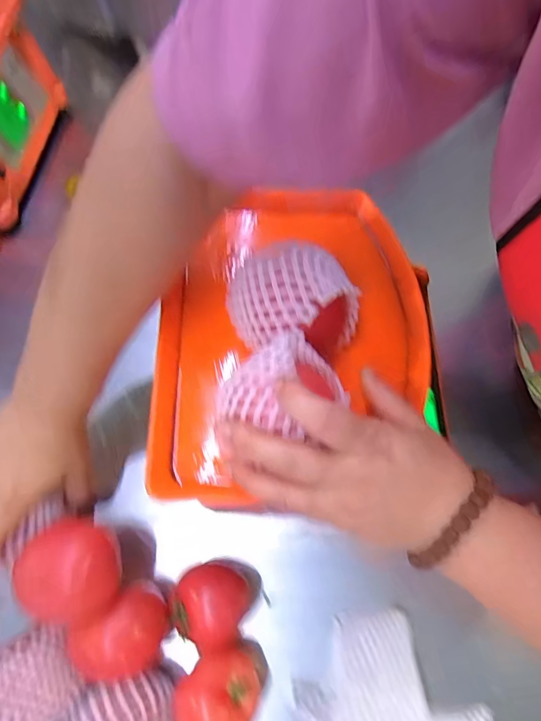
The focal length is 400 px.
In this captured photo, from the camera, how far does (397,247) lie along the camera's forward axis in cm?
36.2

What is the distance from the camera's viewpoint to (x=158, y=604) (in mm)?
338

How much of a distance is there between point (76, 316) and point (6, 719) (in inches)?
11.91

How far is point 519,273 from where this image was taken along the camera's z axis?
0.245m

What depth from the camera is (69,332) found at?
291mm

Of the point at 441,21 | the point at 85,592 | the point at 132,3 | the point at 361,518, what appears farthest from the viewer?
the point at 132,3

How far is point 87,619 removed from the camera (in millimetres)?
296

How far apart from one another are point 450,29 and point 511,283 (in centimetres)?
14.2

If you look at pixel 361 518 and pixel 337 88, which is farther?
pixel 361 518

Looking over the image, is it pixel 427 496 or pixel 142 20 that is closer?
pixel 427 496

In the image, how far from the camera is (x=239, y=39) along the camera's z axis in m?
0.195

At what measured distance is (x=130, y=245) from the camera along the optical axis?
273 mm

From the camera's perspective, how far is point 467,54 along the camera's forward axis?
199 mm

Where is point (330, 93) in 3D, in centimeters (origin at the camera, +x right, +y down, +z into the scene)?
(3.0, -12.5, 20.3)

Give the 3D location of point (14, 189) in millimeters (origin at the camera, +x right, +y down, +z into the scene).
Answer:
(-320, -209, 539)

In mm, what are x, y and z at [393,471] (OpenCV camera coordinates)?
(70, 64, 215)

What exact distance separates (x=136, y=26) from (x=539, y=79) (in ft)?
2.405

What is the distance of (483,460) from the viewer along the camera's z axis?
69.7 cm

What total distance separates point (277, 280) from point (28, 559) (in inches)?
10.85

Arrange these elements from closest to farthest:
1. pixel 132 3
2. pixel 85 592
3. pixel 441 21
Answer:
pixel 441 21 < pixel 85 592 < pixel 132 3

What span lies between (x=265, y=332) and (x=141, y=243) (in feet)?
0.328

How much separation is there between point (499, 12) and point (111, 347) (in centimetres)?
29.1
